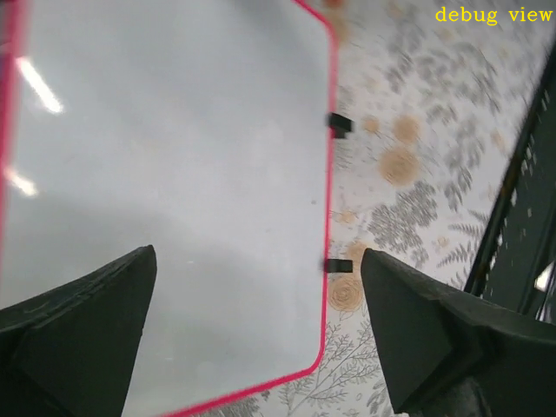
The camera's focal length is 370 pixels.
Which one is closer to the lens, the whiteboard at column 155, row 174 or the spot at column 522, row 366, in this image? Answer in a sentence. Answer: That's the spot at column 522, row 366.
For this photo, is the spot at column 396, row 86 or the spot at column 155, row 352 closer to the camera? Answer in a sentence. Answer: The spot at column 155, row 352 sits closer.
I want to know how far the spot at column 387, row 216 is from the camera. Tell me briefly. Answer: About 403 millimetres from the camera.
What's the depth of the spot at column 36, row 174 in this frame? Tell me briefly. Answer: Close to 188 millimetres.
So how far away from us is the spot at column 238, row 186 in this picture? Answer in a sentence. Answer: It's about 291 millimetres away.
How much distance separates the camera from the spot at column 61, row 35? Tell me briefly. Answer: Somewhere near 201 millimetres.
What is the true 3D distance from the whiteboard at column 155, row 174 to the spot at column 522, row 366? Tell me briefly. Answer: Approximately 219 millimetres.
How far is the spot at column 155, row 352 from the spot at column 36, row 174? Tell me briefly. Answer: 128 millimetres or so.
